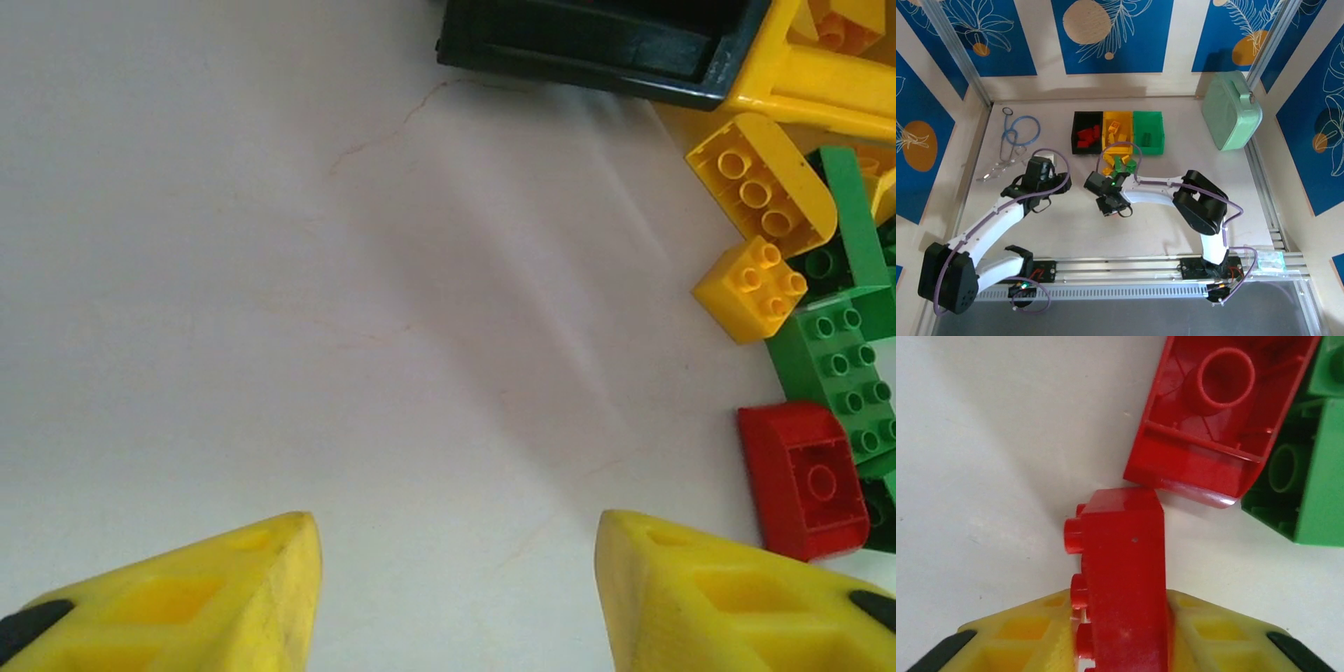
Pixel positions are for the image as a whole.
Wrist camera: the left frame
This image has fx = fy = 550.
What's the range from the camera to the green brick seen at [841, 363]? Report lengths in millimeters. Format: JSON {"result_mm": 223}
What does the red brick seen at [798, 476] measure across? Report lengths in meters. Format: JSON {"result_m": 0.039}
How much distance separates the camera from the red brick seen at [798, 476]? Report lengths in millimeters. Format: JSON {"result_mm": 208}
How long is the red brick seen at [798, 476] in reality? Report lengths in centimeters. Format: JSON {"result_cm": 5.7}
